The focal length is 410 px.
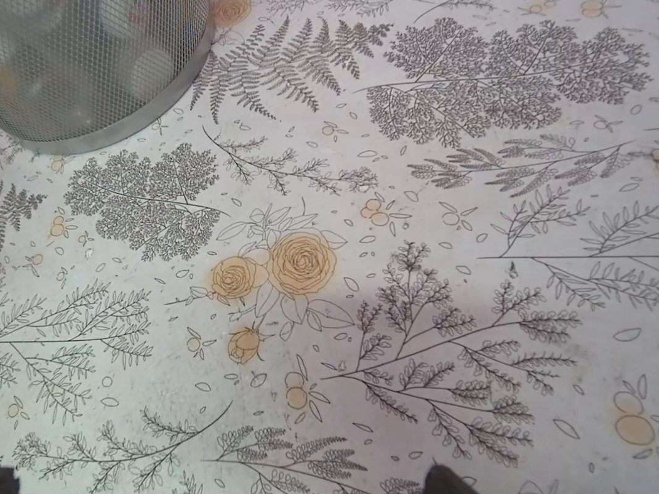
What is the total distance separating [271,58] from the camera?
12.77 inches

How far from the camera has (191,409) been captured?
209mm

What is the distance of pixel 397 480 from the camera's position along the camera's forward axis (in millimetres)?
197

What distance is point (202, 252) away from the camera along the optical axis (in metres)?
0.25

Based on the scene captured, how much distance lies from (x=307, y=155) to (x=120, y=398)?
0.18 metres

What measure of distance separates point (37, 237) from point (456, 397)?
28.0 centimetres

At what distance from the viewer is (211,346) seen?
224 millimetres

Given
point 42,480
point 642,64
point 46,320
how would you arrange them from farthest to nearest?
point 642,64 → point 46,320 → point 42,480

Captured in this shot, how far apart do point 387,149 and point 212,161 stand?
0.378ft

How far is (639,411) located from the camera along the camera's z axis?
0.21m

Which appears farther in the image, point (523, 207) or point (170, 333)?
point (523, 207)

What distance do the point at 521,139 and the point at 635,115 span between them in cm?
5.7

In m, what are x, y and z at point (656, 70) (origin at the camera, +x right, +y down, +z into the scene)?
(0.178, -0.094, 0.296)

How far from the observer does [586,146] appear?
0.27 metres

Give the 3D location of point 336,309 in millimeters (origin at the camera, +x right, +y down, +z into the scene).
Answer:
(1, 32, 233)

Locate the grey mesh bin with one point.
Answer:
[85, 25]

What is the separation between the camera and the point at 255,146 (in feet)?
0.94

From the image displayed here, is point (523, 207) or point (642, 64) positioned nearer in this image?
point (523, 207)
